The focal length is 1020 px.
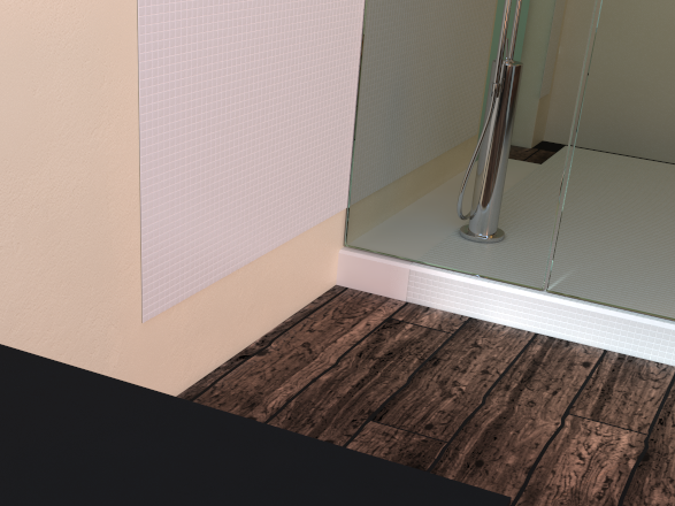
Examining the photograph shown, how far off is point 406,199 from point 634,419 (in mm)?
972

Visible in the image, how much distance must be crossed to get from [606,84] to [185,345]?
1.31 m

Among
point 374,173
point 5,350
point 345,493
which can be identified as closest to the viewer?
point 345,493

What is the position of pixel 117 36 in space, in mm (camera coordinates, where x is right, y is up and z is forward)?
(-426, 420, 2018)

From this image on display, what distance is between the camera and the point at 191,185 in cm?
237

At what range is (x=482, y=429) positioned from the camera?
250cm

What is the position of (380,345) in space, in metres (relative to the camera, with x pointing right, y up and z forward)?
(0.12, -0.27, 2.91)

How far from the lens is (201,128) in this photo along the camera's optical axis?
2.36m

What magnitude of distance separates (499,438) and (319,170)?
972 mm

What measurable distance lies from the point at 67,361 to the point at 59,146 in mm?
463

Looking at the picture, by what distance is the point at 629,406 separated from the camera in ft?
8.71

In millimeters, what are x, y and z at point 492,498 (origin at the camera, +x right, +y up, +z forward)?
(132, -208, 851)

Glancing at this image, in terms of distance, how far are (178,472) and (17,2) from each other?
1157mm

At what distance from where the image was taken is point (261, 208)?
8.90ft

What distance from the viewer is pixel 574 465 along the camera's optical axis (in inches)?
93.3

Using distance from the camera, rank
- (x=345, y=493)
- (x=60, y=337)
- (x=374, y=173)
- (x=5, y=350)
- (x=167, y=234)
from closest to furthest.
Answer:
(x=345, y=493), (x=5, y=350), (x=60, y=337), (x=167, y=234), (x=374, y=173)

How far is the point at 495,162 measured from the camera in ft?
9.70

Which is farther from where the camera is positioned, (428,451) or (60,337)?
(428,451)

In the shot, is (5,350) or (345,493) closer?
(345,493)

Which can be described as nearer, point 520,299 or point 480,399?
point 480,399

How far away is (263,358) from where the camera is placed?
9.16ft

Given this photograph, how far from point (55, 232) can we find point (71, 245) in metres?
0.06

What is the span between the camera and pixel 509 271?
305 cm
